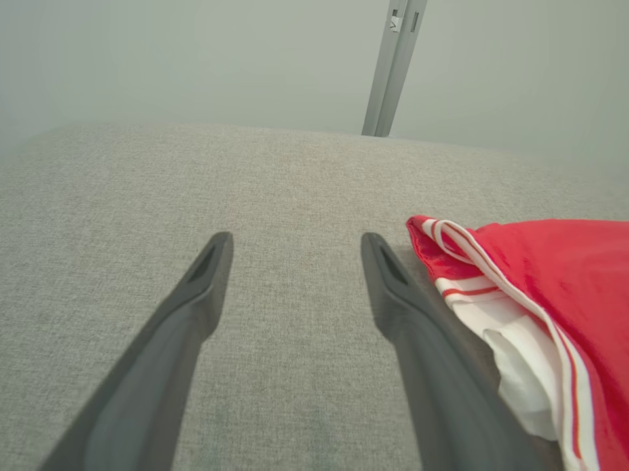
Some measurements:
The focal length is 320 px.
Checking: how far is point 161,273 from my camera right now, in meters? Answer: 0.206 m, roughly.
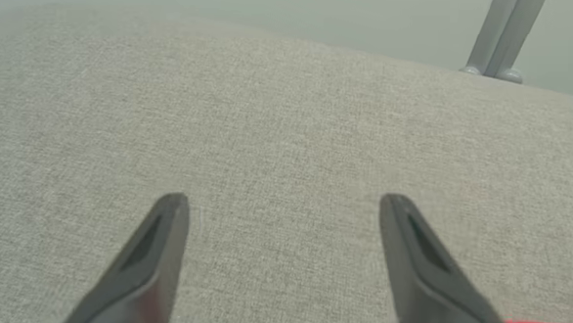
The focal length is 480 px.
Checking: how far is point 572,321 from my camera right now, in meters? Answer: 0.221 m, roughly.
